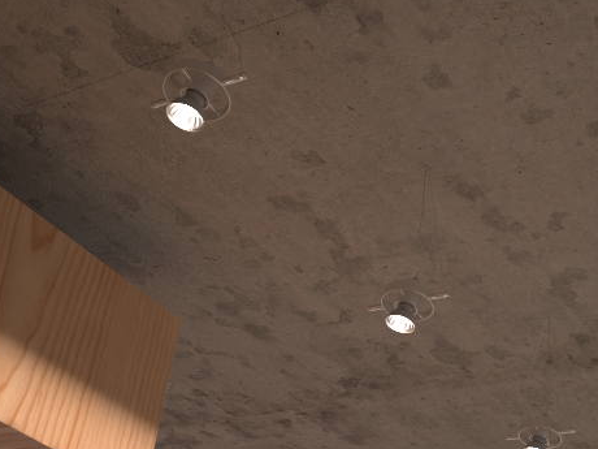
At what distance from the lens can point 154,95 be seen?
118 inches

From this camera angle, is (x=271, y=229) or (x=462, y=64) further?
(x=271, y=229)

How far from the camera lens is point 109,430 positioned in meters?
3.18

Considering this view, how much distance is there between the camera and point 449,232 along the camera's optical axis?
3.27 meters

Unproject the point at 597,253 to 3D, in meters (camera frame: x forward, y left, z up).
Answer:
(3.24, -0.84, -0.07)

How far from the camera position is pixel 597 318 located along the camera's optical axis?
3.53 meters

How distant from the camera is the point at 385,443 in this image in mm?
4611

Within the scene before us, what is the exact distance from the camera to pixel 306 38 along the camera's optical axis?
273cm

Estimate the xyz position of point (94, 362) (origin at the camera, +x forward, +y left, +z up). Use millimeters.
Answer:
(3193, 560, -378)

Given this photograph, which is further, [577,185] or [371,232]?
[371,232]

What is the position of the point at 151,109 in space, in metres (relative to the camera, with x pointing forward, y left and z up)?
(3.05, 0.37, 0.28)

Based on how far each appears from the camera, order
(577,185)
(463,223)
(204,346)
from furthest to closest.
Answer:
(204,346), (463,223), (577,185)

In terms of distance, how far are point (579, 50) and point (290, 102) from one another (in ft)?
2.36

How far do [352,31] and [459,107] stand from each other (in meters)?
0.33

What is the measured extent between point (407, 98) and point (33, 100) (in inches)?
38.0

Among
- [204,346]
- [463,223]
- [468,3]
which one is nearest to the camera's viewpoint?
[468,3]

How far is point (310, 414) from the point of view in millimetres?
4482

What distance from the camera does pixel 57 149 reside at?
326 cm

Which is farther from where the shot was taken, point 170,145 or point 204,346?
point 204,346

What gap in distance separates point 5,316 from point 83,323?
268 millimetres

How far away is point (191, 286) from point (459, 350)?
0.91 meters

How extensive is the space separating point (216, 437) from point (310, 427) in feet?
1.54

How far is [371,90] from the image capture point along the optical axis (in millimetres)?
2836
